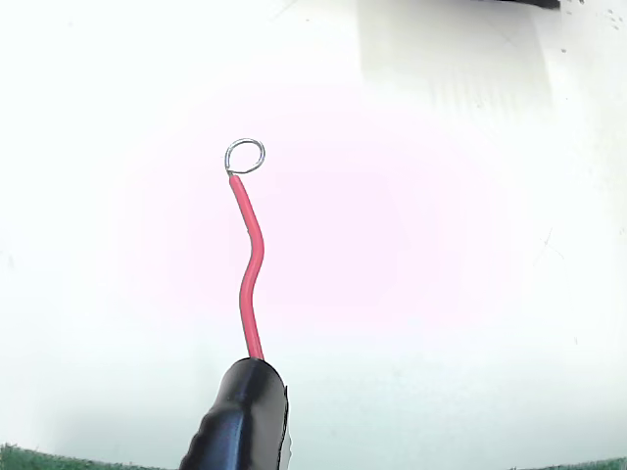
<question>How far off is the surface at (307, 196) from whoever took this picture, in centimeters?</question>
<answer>Looks like 26.2 cm.</answer>
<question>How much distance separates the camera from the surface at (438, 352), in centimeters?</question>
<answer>Maybe 23.9 cm.</answer>
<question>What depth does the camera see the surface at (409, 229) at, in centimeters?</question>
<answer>It's about 25.9 cm away.</answer>
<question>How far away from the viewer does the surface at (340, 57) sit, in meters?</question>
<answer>Looks like 0.293 m.</answer>
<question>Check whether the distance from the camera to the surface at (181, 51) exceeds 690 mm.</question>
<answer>Nope.</answer>
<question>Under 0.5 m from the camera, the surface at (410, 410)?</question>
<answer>Yep.</answer>
